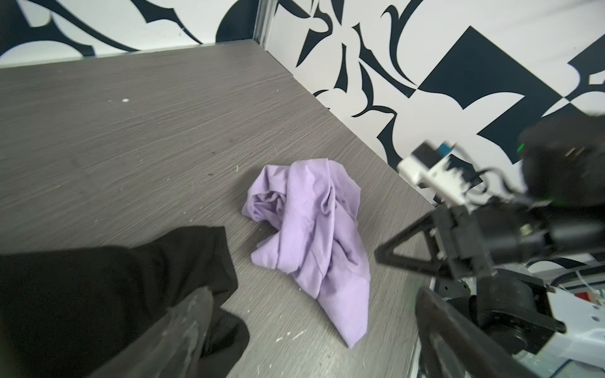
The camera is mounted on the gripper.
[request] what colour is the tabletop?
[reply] The tabletop is grey.
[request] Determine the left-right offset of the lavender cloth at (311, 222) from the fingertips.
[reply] Just about 0.8 cm to the right.
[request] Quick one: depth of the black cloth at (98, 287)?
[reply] Roughly 20.1 cm.
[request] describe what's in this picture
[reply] A crumpled lavender cloth and a black cloth lie on a grey wood-grain table, with blurry dark robot hardware on the right and a navy-and-white patterned wall behind.
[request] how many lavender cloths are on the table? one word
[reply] One
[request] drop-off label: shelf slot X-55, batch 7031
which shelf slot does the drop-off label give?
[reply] The shelf slot is X-55.
